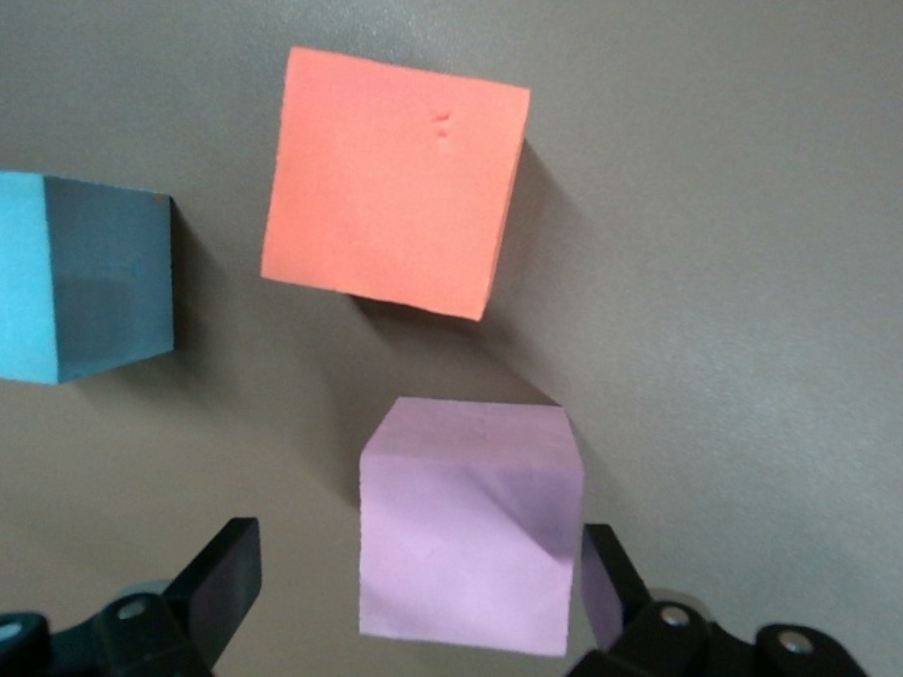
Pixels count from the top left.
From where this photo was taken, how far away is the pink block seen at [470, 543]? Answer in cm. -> 15.6cm.
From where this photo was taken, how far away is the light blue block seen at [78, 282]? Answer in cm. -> 16.8cm.
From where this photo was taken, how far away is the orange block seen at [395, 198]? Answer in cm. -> 14.1cm.
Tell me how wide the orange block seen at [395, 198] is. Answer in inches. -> 2.4in.
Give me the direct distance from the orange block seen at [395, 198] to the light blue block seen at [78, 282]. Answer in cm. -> 10.7cm.
